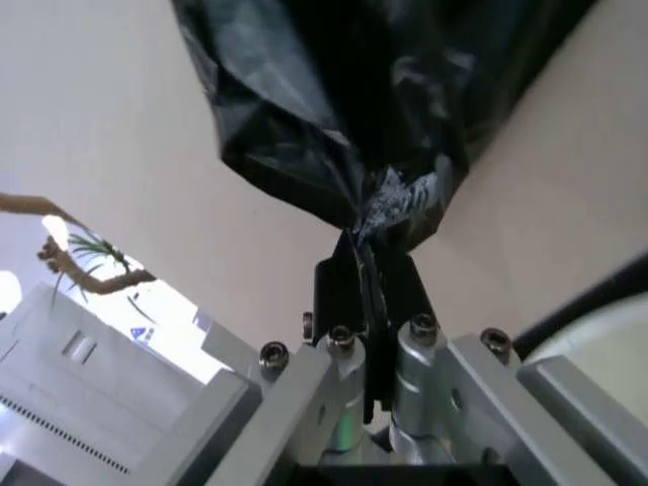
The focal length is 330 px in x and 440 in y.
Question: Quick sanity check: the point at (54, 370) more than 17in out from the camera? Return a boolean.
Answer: True

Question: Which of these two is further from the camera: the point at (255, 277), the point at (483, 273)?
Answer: The point at (255, 277)

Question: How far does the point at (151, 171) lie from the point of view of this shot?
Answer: Around 21.9in

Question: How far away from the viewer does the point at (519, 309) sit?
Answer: Around 19.7in

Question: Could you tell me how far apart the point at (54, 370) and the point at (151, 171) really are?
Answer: Around 33.9in

